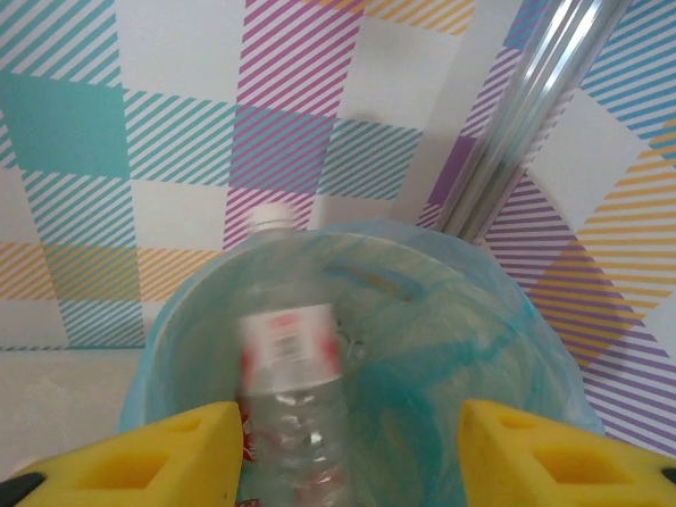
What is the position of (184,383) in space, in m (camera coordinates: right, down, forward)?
(-0.095, 0.080, 0.275)

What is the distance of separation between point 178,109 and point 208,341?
0.20 meters

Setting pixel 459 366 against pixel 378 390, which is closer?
pixel 459 366

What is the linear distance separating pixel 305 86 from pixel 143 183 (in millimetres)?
174

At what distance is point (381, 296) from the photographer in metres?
0.39

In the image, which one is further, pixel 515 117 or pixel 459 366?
pixel 515 117

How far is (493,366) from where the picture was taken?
337 mm

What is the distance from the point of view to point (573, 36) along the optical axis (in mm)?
354

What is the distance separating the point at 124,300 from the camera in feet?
1.70

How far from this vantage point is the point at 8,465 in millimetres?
444

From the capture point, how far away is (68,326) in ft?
1.75

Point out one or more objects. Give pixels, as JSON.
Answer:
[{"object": "clear bottle", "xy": [285, 357]}]

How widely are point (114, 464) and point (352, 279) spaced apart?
1.041 ft

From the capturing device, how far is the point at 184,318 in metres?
0.27

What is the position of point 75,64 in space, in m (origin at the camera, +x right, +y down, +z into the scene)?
(-0.194, -0.140, 0.330)

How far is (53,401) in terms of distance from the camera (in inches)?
19.52

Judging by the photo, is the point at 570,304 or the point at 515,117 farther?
the point at 515,117

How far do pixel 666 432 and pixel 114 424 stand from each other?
515 millimetres
